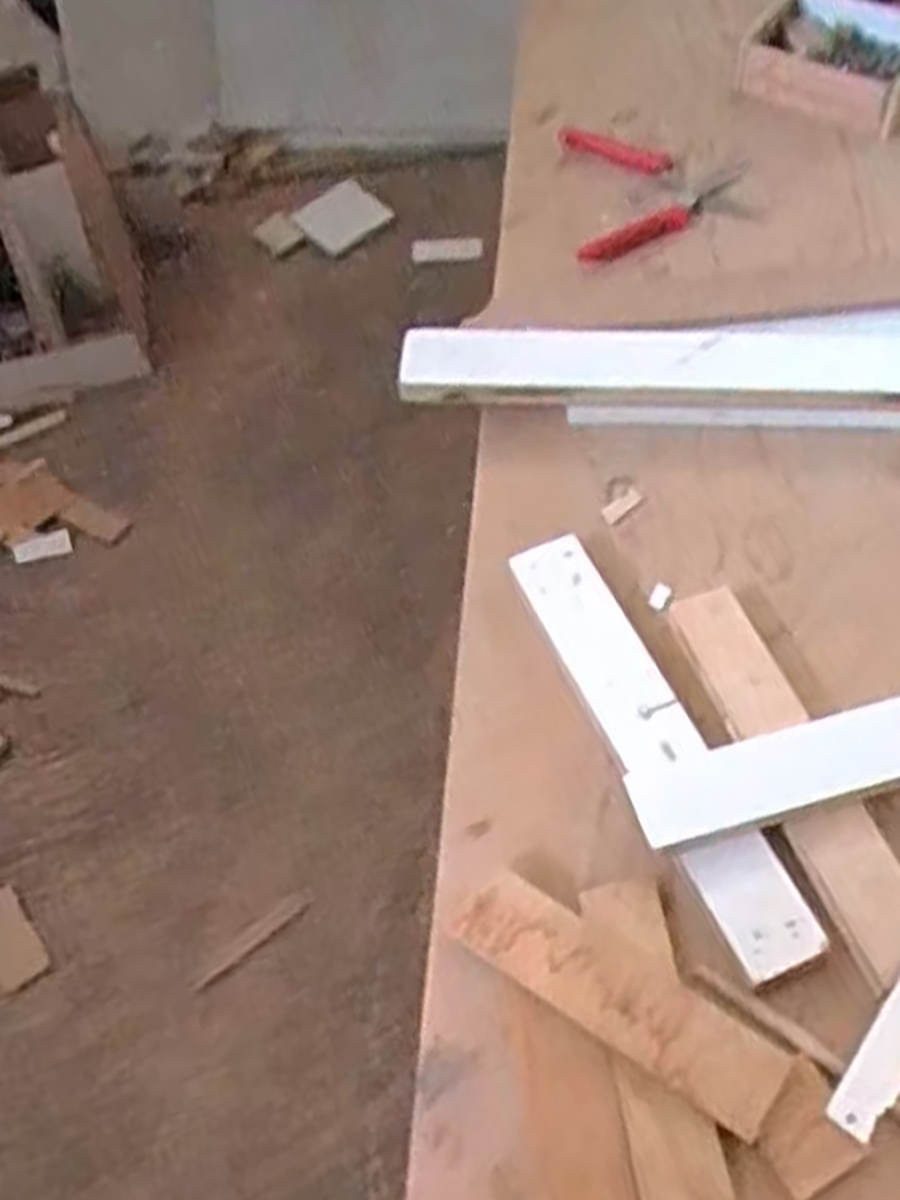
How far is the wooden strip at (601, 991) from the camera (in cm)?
59.9
